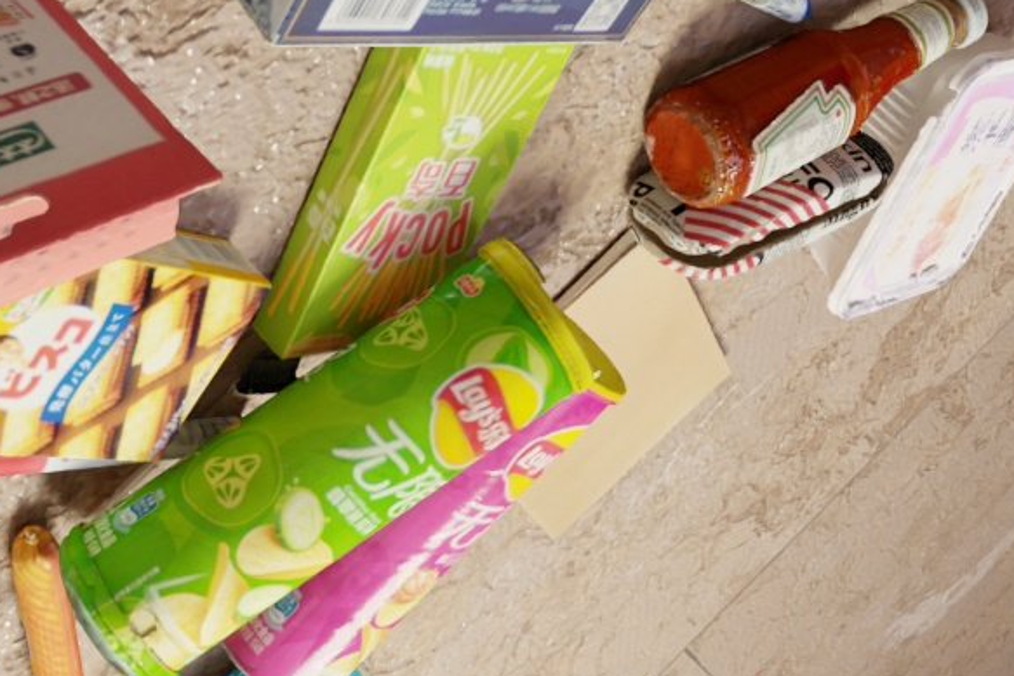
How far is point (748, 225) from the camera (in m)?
0.763
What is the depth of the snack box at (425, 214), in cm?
63.8
